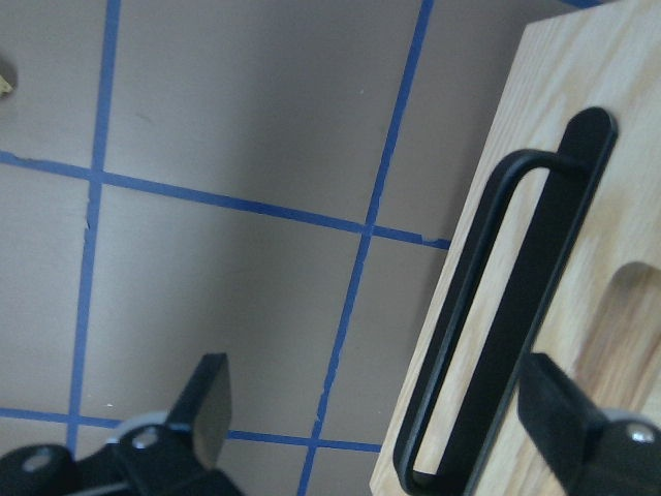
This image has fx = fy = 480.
Prompt: Is the handle @ 576,165 leftward or rightward of the gripper? Reply in plain English.
Response: The answer is right.

Prompt: How far ahead of your fingertips is the handle @ 576,165, counting only the way the gripper faces? Reply in plain English.
Response: I'd say 0.082m.

Prompt: in gripper frame, up/down to the handle @ 576,165? Reply in plain English.
Response: Move 0.061m up.

